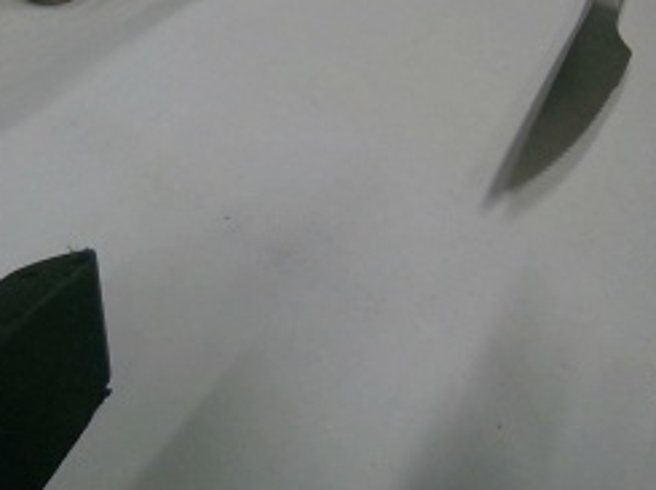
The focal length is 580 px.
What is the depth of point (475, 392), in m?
0.131
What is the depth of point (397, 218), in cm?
15.8
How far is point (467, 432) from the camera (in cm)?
12.5
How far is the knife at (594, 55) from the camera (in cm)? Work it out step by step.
True size ~ 2.2 cm
Endpoints: (568, 43), (624, 69)
Size in pixels = sqrt((624 - 568)**2 + (69 - 43)**2) = 62 px
Distance from the camera = focal length * true size / size in pixels = 580 * 2.2 / 62 = 20.6 cm
